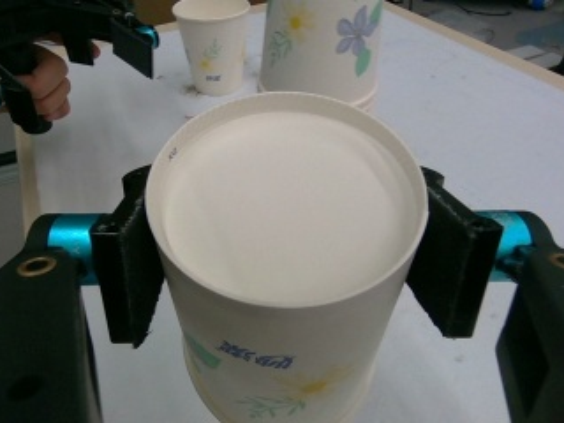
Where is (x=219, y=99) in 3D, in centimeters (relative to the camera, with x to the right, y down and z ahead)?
(-6.6, -11.6, 39.4)

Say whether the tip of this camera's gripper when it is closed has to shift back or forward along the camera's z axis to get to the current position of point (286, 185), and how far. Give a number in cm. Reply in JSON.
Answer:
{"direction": "back", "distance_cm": 2.1}

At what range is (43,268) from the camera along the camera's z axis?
0.067 metres

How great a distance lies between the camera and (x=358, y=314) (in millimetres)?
77

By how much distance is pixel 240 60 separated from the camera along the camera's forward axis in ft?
1.273

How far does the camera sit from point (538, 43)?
81.80 inches

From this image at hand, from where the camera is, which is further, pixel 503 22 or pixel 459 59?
pixel 503 22

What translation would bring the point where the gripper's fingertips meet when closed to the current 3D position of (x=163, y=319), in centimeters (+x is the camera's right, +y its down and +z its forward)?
(-6.9, 5.8, 10.8)

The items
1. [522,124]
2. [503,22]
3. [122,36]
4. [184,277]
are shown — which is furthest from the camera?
[503,22]

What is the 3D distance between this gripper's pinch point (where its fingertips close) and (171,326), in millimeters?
137

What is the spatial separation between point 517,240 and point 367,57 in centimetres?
14.2

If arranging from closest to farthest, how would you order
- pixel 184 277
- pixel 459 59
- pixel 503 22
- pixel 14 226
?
pixel 184 277, pixel 459 59, pixel 14 226, pixel 503 22

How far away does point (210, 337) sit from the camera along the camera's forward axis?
0.085m

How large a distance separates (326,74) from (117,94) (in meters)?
0.292

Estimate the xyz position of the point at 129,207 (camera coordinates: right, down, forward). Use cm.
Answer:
(-3.5, -0.1, 8.5)

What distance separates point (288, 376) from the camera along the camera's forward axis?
86 millimetres

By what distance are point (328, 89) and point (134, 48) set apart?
0.125 m

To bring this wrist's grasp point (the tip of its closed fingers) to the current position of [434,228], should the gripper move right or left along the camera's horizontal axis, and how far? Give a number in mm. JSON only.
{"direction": "right", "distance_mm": 36}

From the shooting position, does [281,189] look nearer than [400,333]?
Yes

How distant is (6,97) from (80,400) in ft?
0.627

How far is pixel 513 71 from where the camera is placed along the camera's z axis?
1.463 ft

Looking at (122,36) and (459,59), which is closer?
(122,36)

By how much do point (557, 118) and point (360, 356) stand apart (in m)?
0.393

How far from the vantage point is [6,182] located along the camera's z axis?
3.921ft

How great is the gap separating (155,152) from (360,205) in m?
0.279

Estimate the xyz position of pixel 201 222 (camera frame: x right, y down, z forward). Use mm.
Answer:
(-18, 3, 86)

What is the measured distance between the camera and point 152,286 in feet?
0.301
